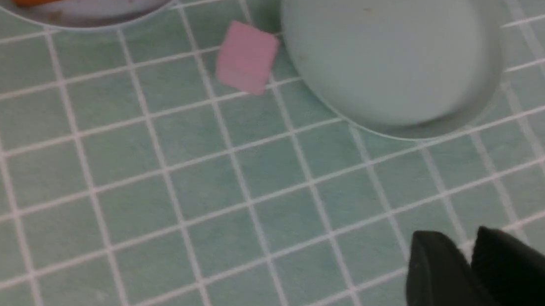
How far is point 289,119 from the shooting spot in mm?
336

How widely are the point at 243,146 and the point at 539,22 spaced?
300 millimetres

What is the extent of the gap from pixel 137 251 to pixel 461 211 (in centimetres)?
23.4

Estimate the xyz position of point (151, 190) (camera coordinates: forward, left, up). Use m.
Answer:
(0.305, 0.082, -0.025)

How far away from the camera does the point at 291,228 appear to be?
312 mm

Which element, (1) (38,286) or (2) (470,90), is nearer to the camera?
(1) (38,286)

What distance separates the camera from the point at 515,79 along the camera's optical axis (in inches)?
14.93

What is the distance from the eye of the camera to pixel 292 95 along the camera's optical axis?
1.123ft

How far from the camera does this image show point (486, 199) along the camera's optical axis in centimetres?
34.1

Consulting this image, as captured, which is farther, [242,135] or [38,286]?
[242,135]

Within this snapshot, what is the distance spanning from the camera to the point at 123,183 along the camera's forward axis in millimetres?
303

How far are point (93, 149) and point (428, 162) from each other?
0.24 metres

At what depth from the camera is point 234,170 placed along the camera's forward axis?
318mm

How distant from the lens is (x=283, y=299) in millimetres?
297

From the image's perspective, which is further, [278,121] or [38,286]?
[278,121]

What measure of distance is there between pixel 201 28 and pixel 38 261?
19.6 centimetres

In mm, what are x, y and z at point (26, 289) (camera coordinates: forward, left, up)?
(275, 148, -82)

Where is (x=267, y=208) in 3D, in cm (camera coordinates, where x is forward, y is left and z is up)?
(31.3, 0.3, -3.9)

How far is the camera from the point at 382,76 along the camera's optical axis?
1.167 feet
